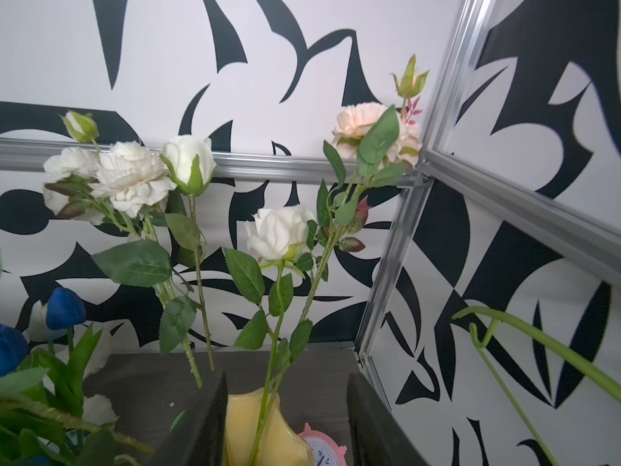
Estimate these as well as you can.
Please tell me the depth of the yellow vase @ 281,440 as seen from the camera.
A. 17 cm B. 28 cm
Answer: B
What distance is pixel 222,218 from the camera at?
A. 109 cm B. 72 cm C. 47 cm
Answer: C
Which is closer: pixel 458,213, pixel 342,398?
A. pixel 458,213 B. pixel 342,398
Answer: A
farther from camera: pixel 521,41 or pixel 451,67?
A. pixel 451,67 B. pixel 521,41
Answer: A
